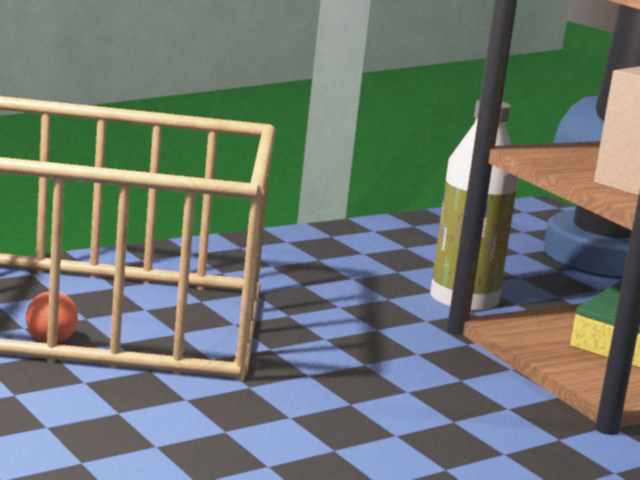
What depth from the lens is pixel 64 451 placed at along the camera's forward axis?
871mm

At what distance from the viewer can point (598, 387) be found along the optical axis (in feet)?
3.38

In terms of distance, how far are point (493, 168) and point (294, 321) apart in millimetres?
218

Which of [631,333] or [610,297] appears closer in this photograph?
[631,333]

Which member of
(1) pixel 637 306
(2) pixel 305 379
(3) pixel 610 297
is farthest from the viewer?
(3) pixel 610 297

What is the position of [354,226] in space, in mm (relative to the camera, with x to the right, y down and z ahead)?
(36, -14, 1393)

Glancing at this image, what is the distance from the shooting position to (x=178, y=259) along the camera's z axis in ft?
4.07

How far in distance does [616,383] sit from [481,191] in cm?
20.9

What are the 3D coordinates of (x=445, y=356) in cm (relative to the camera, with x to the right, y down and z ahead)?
(10.2, 9.5, 108.8)

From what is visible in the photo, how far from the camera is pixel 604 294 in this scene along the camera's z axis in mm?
1132

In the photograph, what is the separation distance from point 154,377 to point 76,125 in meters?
3.22

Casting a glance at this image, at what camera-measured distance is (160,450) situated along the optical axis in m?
0.89

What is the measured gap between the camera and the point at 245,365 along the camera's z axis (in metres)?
1.00

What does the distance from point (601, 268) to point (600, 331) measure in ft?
0.78

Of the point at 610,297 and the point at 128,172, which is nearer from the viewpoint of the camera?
the point at 128,172

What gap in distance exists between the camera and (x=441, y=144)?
14.354 ft

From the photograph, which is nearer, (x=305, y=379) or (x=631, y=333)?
(x=631, y=333)

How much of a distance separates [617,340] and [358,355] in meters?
0.21

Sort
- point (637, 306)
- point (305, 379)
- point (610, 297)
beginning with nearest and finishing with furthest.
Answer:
point (637, 306) < point (305, 379) < point (610, 297)

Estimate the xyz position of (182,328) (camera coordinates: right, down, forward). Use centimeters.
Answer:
(-10.2, 6.5, 98.9)

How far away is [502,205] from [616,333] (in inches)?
9.41

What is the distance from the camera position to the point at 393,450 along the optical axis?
92.1cm

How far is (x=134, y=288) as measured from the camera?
116.0 centimetres
